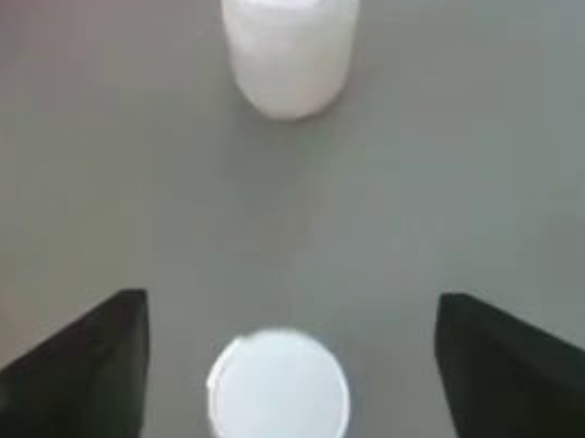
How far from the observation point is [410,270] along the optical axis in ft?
0.634

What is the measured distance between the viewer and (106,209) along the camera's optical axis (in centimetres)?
19.6

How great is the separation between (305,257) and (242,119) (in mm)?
43

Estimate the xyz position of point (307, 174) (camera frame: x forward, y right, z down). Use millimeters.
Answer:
(198, 4, -13)

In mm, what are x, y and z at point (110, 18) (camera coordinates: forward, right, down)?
(207, -55, -60)

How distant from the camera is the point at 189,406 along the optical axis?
0.186 meters

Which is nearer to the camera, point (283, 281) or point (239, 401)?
point (239, 401)

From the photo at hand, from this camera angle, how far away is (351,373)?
18.8cm

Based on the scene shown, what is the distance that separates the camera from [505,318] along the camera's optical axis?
3.89 inches

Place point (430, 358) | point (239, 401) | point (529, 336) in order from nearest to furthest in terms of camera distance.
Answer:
point (529, 336) < point (239, 401) < point (430, 358)

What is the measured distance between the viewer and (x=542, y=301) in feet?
0.629

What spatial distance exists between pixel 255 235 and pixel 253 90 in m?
0.039

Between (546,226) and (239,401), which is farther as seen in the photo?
(546,226)

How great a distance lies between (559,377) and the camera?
79 millimetres

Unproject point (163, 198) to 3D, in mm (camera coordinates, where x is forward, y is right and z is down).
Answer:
(197, -37, -6)

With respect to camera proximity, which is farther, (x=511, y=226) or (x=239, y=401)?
(x=511, y=226)

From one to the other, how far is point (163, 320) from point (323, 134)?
0.068 metres

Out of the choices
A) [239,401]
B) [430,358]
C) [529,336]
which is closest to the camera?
[529,336]

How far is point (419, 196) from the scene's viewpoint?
0.197m

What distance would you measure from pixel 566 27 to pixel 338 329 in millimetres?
108

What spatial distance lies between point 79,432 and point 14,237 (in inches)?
5.36

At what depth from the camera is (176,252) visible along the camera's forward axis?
194 millimetres
